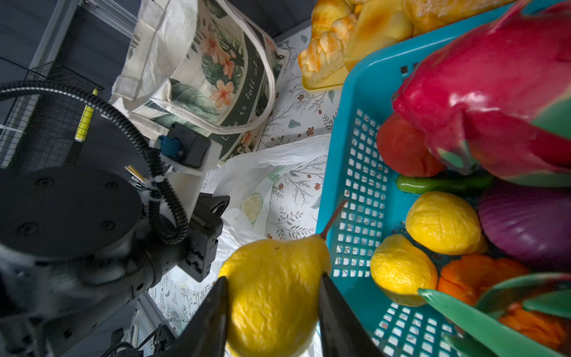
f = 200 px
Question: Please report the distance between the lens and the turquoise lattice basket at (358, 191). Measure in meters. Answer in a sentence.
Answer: The depth is 0.218 m.

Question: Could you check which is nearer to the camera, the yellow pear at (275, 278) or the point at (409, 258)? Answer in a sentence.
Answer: The yellow pear at (275, 278) is closer.

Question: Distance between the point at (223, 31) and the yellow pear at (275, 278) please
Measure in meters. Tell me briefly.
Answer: Best guess: 0.331 m.

